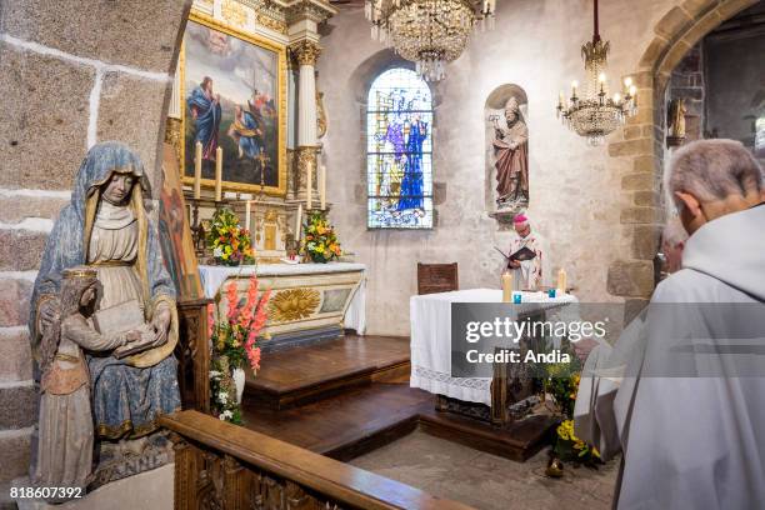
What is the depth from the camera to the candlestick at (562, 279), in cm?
483.6
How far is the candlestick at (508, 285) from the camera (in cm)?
412.3
